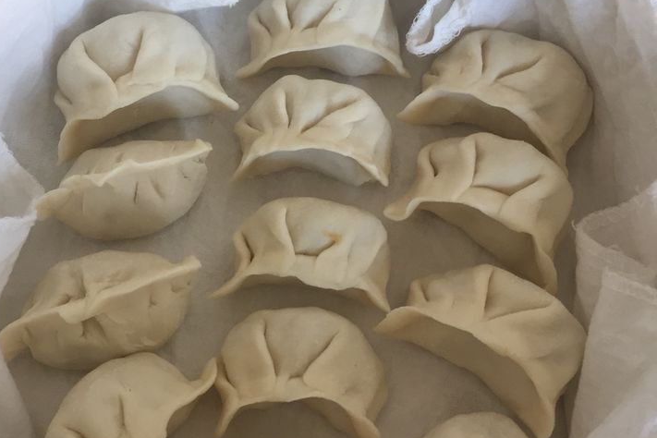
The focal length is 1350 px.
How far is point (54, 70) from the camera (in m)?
0.61
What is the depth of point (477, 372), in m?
0.57
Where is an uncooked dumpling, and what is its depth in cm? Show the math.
Position in the image: (496, 336)
Edges: (411, 286), (571, 378)
Size in pixels = √((571 − 411)² + (378 − 286)²) = 185 px
Real size ≈ 7.6 cm
Depth = focal length × real size ÷ size in pixels = 1350 × 7.6 ÷ 185 = 55.5 cm
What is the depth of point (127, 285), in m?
0.55
